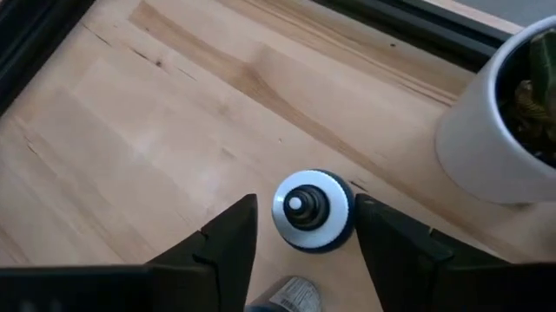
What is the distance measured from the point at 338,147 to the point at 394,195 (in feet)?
0.158

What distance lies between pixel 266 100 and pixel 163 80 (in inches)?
3.79

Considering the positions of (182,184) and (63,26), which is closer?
(182,184)

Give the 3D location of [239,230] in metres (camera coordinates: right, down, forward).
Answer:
(-0.012, 0.020, 0.077)

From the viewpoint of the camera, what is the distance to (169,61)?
0.244 meters

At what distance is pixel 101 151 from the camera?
23.8 cm

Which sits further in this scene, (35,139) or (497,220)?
(35,139)

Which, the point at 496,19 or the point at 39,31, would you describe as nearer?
the point at 496,19

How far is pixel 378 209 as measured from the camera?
0.292ft

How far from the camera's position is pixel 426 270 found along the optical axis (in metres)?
0.062

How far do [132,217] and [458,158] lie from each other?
0.746ft

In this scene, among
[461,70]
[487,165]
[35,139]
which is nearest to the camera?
[487,165]

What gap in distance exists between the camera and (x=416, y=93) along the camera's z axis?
193 millimetres

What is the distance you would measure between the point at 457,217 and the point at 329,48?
0.145 metres

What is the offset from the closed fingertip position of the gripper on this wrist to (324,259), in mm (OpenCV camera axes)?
(16, 47, 72)

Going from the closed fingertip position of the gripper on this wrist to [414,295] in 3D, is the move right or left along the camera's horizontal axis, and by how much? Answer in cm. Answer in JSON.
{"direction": "right", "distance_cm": 2.1}

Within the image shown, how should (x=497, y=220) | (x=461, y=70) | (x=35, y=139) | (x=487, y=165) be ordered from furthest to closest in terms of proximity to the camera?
(x=35, y=139)
(x=461, y=70)
(x=497, y=220)
(x=487, y=165)

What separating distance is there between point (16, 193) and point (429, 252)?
32.7 centimetres

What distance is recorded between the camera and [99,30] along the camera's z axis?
0.272 meters

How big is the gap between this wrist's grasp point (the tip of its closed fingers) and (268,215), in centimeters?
9.1

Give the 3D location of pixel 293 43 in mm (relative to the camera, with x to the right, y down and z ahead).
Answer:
(8, -90, 222)

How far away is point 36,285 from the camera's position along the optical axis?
0.116ft

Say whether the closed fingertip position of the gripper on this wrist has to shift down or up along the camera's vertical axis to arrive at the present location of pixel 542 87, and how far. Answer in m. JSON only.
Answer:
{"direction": "up", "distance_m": 0.046}

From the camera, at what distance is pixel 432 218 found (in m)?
0.174

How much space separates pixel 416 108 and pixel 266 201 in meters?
0.121

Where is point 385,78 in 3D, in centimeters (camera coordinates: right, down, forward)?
(7.2, -5.6, 20.0)

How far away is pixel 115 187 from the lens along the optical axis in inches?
8.93
